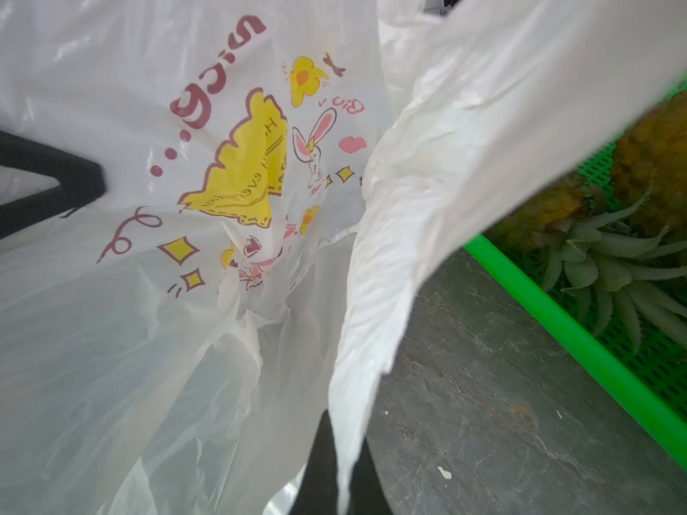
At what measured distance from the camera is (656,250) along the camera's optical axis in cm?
19.6

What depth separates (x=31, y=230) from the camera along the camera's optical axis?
0.447 ft

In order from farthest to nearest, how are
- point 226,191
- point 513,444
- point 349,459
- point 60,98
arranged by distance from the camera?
point 513,444
point 226,191
point 60,98
point 349,459

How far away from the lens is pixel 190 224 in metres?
0.19

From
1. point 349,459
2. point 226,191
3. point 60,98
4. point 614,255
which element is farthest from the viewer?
point 614,255

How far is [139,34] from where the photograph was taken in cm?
11.8

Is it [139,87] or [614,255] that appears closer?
[139,87]

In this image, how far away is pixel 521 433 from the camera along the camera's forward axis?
0.24m

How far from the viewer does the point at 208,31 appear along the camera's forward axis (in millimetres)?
131

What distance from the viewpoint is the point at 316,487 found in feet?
0.20

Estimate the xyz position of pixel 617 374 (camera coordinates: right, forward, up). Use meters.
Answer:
(0.154, 0.165, -0.062)

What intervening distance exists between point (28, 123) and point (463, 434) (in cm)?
33.7

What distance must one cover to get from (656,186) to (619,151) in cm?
5.2

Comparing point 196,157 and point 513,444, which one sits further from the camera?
point 513,444

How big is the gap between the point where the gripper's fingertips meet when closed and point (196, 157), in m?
0.15

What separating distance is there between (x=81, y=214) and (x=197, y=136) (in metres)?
0.07

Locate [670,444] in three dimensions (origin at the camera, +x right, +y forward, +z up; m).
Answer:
(0.167, 0.150, -0.089)

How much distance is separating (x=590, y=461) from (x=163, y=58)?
366 millimetres

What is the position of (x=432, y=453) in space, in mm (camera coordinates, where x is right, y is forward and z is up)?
(80, 260, -164)

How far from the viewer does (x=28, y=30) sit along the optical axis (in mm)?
99

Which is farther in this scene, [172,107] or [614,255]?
[614,255]

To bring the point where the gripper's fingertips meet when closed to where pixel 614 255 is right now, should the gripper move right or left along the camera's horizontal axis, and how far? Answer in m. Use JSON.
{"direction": "right", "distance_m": 0.191}

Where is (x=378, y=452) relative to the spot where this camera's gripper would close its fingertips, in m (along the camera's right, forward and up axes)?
(0.034, 0.180, -0.123)

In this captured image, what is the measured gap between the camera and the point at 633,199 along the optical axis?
23.2 cm

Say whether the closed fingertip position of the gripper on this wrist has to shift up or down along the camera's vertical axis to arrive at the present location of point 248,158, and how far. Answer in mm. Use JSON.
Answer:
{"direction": "up", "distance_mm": 108}

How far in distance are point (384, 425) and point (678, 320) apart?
23.1 centimetres
